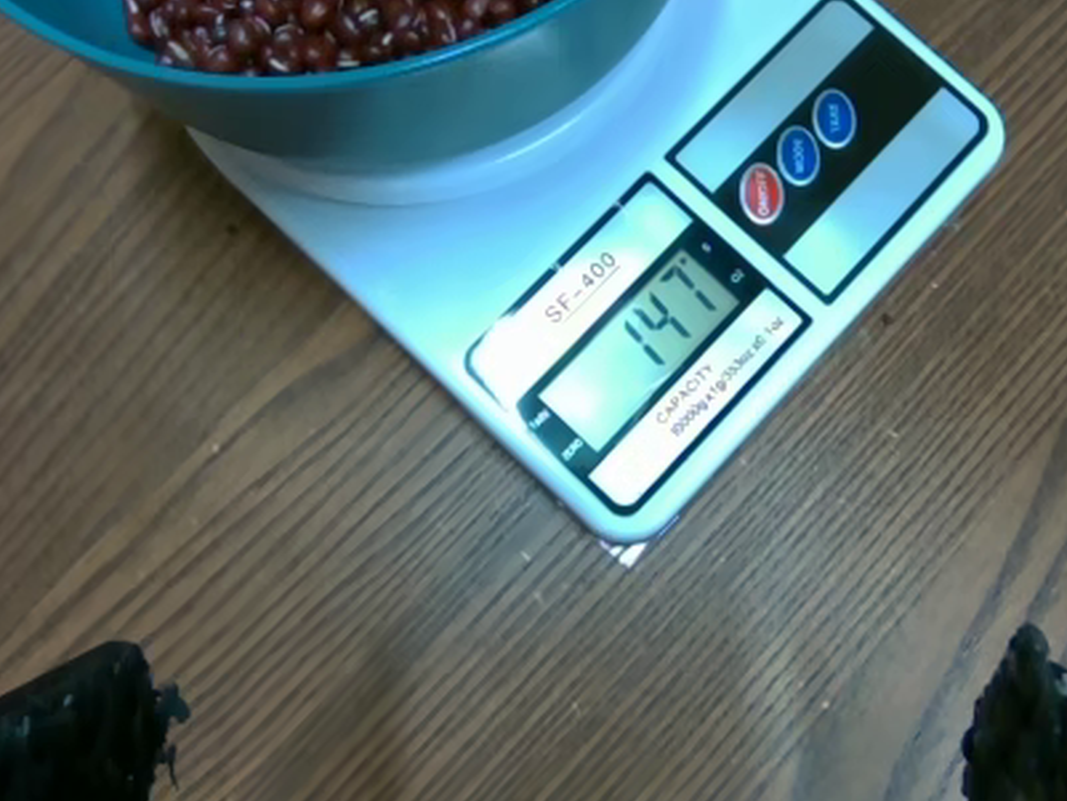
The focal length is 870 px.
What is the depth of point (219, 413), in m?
0.230
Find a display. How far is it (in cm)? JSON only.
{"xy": [647, 336], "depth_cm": 21.2}
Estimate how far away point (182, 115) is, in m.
0.164
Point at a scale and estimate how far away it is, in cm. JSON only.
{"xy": [618, 270], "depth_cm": 21.4}
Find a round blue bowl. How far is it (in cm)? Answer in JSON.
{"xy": [411, 110], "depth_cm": 15.4}
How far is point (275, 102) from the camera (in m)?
0.144
